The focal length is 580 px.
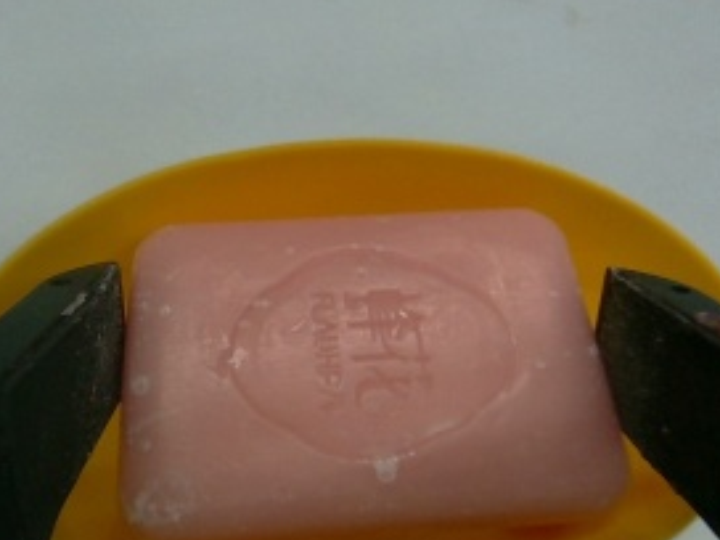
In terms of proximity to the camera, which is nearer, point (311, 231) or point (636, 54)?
point (311, 231)

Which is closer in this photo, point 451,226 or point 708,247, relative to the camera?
point 451,226

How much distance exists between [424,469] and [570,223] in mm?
59

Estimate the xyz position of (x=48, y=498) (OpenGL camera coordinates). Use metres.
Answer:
(-0.038, -0.028, -0.067)

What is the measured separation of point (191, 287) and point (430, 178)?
0.051m

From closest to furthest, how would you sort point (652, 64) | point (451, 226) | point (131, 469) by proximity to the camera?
point (131, 469), point (451, 226), point (652, 64)

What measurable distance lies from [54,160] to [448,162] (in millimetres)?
116

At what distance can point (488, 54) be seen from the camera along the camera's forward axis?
0.636 ft

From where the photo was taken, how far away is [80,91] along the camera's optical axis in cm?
16.8

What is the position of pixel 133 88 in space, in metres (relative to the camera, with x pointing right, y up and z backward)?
(-0.070, 0.056, -0.171)

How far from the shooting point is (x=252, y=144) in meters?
0.168

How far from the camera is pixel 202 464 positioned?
73 mm

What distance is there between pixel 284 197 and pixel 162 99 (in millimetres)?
89

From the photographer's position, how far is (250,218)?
0.105m

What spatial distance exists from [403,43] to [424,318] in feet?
0.454

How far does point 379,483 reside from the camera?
2.81 inches

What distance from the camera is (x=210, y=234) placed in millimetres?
88

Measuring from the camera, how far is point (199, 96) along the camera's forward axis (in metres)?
0.173

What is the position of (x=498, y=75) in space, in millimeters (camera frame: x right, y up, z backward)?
(44, 63, -191)

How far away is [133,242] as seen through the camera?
89 millimetres

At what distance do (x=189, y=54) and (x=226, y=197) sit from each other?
9.9 cm

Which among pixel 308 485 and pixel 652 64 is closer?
pixel 308 485

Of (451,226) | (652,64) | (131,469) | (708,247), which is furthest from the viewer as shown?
(652,64)
